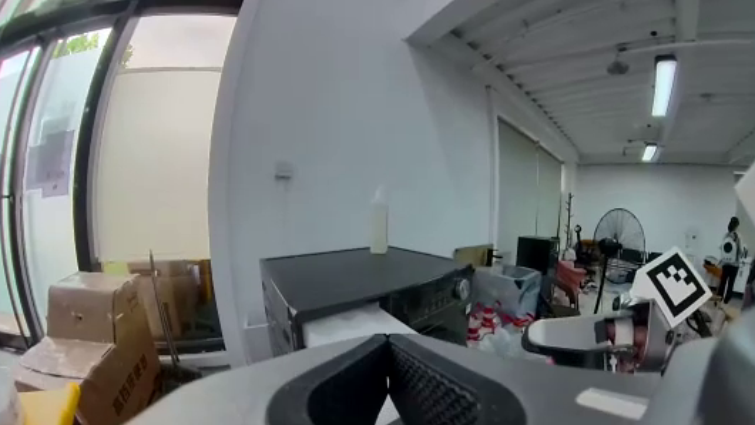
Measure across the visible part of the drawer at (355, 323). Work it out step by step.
True size: about 18.1 cm
Endpoints: (302, 330), (397, 318)
Apparent size = sqrt((397 - 302)^2 + (330 - 318)^2) = 96 px
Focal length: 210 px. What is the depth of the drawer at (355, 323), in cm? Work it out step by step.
Depth = focal length * true size / apparent size = 210 * 18.1 / 96 = 39.6 cm
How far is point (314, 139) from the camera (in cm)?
109.6
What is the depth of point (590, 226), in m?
4.176
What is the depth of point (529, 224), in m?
2.909
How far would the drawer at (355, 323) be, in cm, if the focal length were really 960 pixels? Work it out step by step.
Depth = focal length * true size / apparent size = 960 * 18.1 / 96 = 181.0 cm
